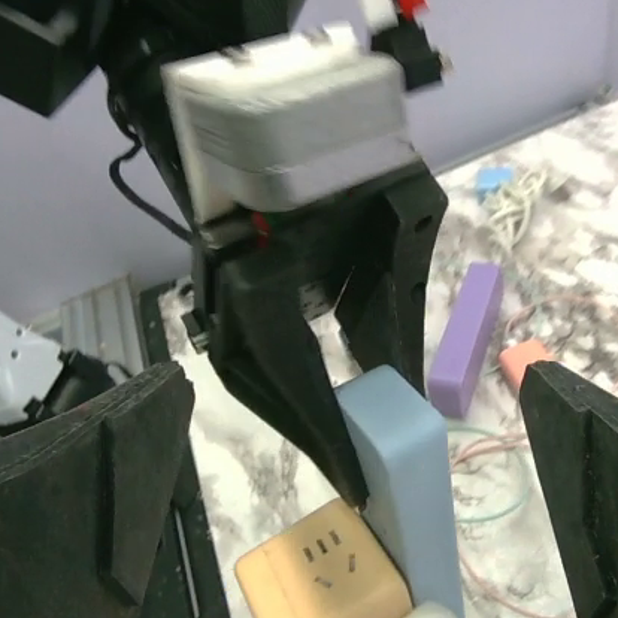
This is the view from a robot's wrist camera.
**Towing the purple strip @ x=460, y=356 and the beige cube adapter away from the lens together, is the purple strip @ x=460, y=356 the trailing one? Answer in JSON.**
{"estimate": "no"}

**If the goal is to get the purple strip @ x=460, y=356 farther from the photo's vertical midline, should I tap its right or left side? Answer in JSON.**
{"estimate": "left"}

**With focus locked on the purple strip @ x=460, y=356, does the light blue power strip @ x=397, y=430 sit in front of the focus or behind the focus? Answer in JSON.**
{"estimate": "in front of the focus"}

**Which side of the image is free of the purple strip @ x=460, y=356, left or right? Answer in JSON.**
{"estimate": "left"}

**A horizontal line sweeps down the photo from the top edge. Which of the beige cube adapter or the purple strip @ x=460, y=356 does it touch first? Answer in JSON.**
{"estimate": "the purple strip"}

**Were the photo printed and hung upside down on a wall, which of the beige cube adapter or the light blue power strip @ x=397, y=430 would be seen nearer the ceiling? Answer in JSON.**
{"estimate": "the beige cube adapter"}

